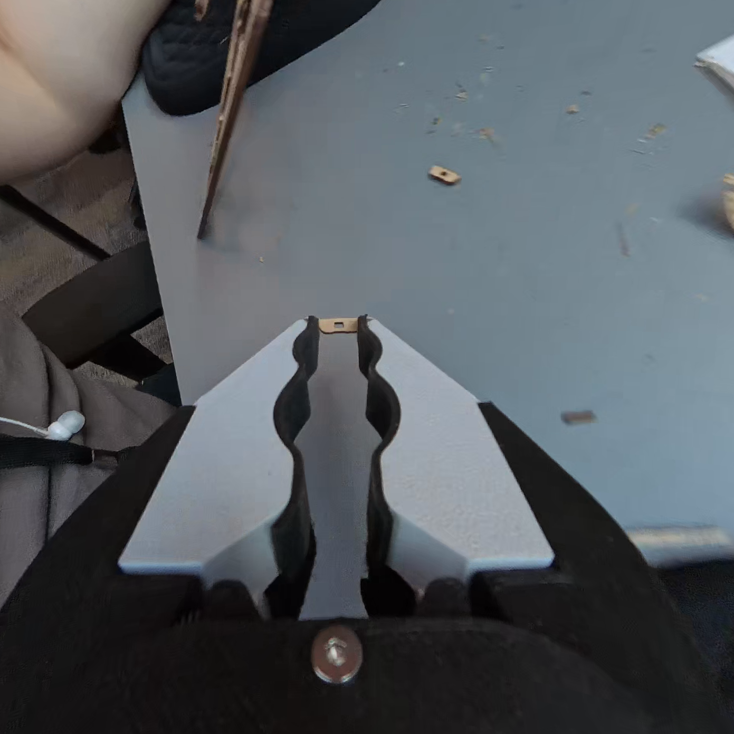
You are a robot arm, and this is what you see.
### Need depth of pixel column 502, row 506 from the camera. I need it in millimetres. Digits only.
74

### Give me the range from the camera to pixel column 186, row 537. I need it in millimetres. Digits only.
67

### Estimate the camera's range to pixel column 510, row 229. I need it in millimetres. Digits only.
189

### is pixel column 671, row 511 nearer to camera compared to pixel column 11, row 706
nope

